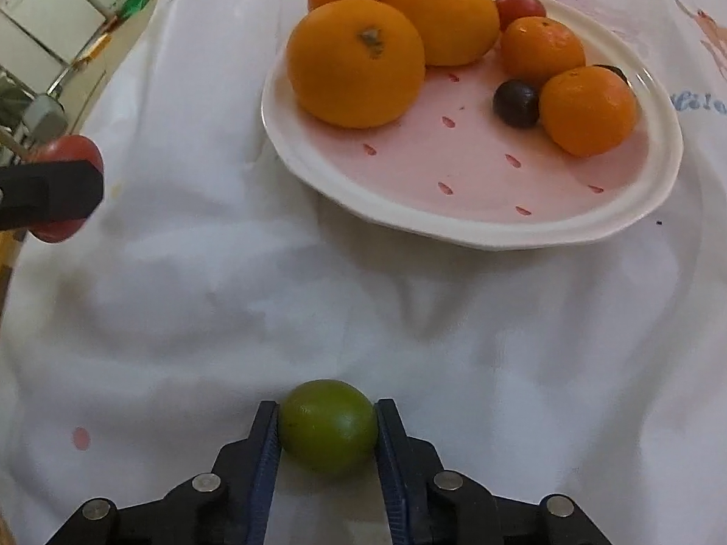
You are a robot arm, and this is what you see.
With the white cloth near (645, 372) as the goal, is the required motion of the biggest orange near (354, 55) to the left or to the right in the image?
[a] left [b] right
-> b
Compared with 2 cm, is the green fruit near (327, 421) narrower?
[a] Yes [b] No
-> b
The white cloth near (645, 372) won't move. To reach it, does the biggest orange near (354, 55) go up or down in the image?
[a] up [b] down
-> b
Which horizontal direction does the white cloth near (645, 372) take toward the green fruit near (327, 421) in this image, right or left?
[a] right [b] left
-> b
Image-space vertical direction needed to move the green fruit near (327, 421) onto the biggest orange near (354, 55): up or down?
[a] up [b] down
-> a
